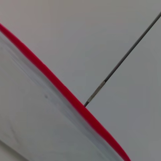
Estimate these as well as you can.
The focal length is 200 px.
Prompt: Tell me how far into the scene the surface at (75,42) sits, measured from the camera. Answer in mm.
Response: 308 mm

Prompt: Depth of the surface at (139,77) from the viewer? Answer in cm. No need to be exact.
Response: 27 cm

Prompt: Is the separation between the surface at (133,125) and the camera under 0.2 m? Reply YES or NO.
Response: NO

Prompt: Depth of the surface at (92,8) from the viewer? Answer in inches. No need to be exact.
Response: 12 in

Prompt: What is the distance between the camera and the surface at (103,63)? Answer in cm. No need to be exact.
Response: 29 cm

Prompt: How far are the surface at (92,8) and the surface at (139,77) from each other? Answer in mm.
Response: 119 mm

